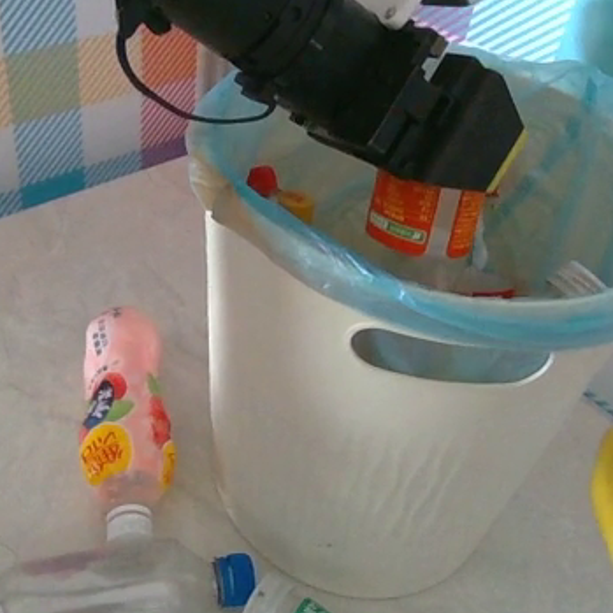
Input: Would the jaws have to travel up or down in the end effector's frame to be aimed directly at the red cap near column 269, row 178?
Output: down
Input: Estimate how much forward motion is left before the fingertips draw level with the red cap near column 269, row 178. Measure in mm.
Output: 302 millimetres
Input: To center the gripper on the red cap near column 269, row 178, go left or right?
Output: right
